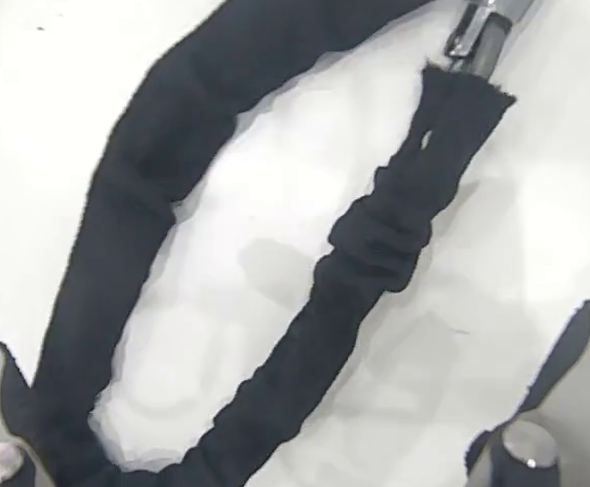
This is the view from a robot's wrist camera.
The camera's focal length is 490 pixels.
- How far do you reckon point (x=40, y=7) is from point (x=125, y=317), in cm? Just the number.
= 12.5
- How far do you reckon point (x=293, y=28) is from point (x=212, y=324), in cm? Just the number.
= 11.2
- How far do you reckon point (x=40, y=285) is from point (x=79, y=325), in cm? Just the number.
= 4.4
- Point (x=293, y=28) or point (x=79, y=325), which one's closer?
= point (x=293, y=28)
- is point (x=414, y=441) closer than 40 cm to the camera
= Yes
- Can you tell if point (x=40, y=285) is more than 37 cm away from the camera?
= No
